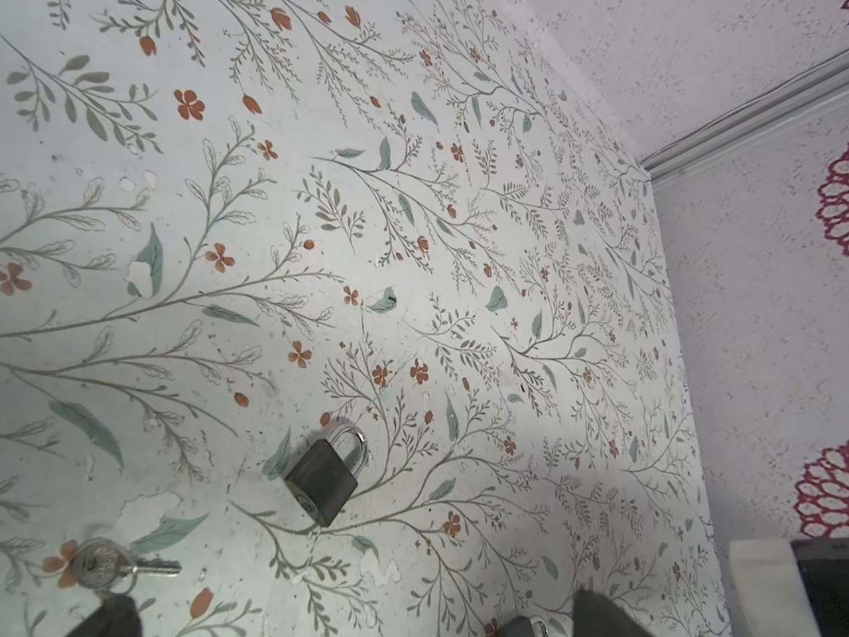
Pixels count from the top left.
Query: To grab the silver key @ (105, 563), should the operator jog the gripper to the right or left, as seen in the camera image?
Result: left
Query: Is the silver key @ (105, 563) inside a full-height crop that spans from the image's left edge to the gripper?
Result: yes
